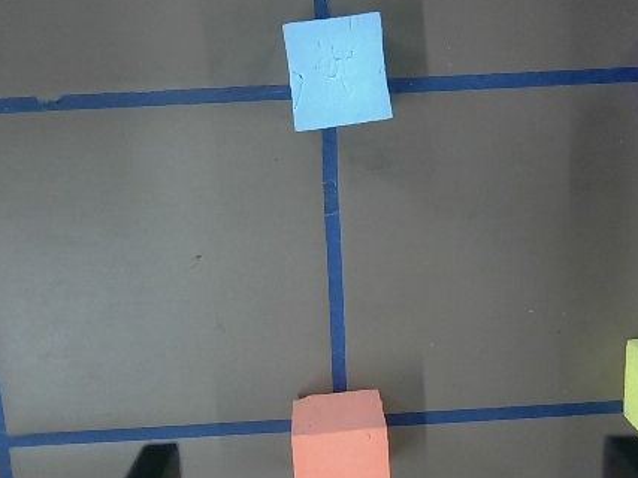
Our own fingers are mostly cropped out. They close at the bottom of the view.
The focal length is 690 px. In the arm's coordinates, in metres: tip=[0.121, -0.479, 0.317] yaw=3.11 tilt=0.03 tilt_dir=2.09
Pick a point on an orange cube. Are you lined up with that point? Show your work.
Orange cube: pixel (341, 451)
Where the gripper would land: (347, 232)
Error right in the picture ≈ -0.007 m
Error up in the picture ≈ -0.134 m
Picture right, in the arm's axes = (cos(yaw), sin(yaw)) = (cos(3.11), sin(3.11)) = (-1.000, 0.032)
Picture up, in the arm's axes = (-sin(yaw), cos(yaw)) = (-0.032, -1.000)
Move = error right × picture right + error up × picture up = -0.007 × (-1.000, 0.032) + (-0.134) × (-0.032, -1.000) = (0.011, 0.134) m
New position = tip + move = (0.121, -0.479) + (0.011, 0.134) = (0.132, -0.345) m
Length of the move = √(0.011² + 0.134²) = 0.134 m
Lined up (within 0.02 m)? 0.134 ≥ 0.02, so no
